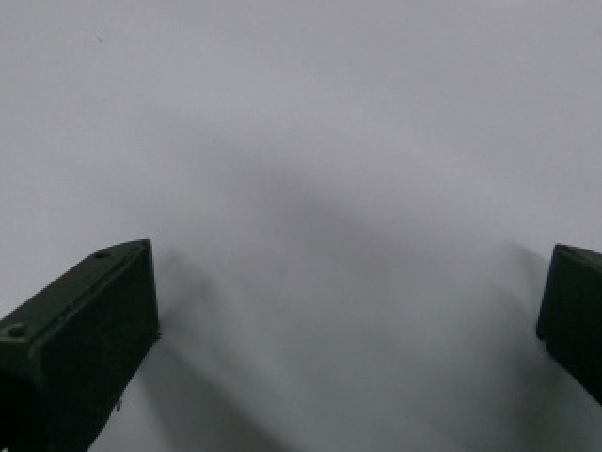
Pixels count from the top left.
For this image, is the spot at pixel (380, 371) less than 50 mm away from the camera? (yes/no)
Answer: No.
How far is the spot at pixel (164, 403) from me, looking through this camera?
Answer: 96 mm.
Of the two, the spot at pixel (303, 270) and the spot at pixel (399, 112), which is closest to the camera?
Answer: The spot at pixel (303, 270).
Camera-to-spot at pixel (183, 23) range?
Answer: 153 mm.
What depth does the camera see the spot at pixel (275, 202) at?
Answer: 120 mm.
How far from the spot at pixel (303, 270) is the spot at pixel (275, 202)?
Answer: 23 mm.
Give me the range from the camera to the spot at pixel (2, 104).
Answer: 139 mm.
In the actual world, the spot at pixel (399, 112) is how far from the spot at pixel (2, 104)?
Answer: 133 mm.
